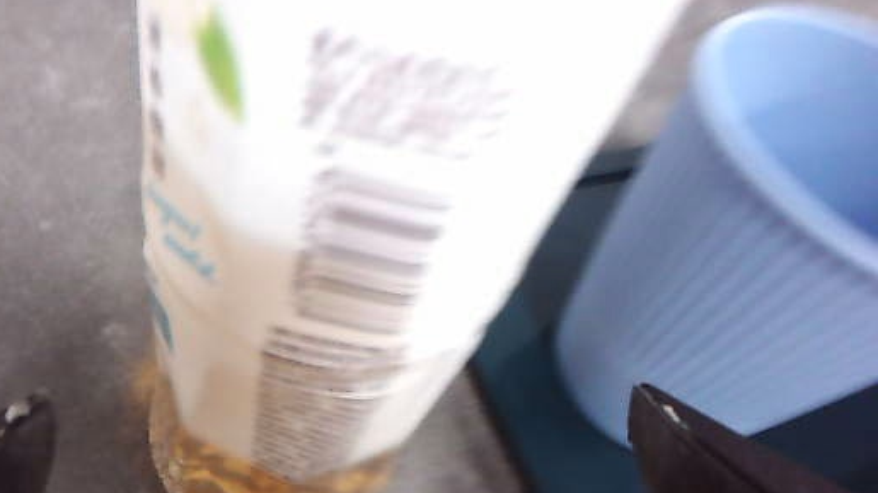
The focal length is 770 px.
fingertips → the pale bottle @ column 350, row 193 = 5.1 centimeters.
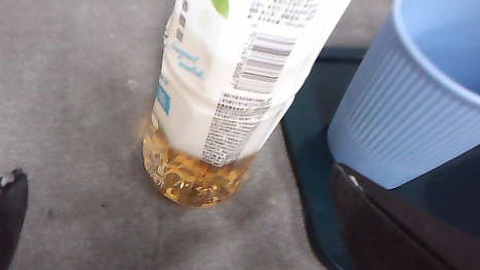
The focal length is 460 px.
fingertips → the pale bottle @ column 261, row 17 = 6.0 centimeters.
